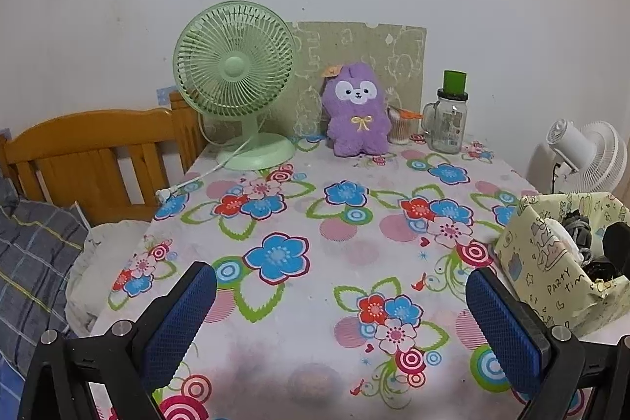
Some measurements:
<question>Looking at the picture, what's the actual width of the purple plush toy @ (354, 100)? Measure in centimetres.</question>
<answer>12.6</answer>
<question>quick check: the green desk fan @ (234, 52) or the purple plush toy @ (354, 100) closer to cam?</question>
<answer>green desk fan</answer>
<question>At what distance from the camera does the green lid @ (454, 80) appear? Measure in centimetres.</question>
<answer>59.9</answer>
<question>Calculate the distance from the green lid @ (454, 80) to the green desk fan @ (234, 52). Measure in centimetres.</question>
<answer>45.1</answer>
